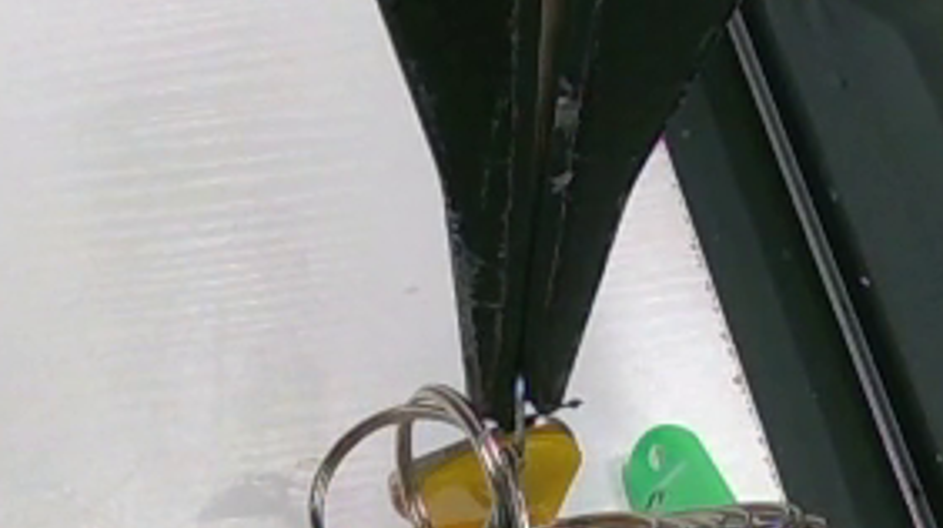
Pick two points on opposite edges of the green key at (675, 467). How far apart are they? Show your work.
Actual size ≈ 2.0 cm
Edges: (623, 474), (712, 463)
Apparent size = sqrt((712 - 623)^2 + (474 - 463)^2) = 90 px
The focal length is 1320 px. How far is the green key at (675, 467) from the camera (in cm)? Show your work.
Depth = focal length * actual size / apparent size = 1320 * 2.0 / 90 = 29.3 cm
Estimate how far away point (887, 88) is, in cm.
34.6
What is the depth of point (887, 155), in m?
0.337
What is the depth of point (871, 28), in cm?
35.4
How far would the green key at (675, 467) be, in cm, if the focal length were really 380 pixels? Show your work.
Depth = focal length * actual size / apparent size = 380 * 2.0 / 90 = 8.4 cm
